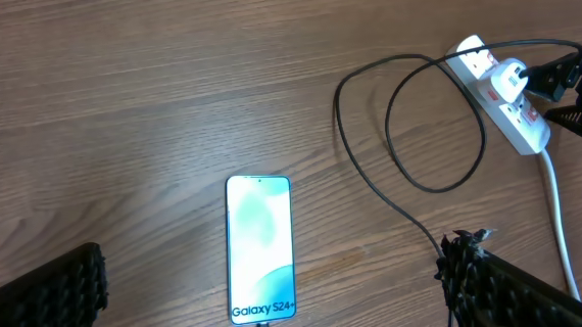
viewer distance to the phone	0.37 m
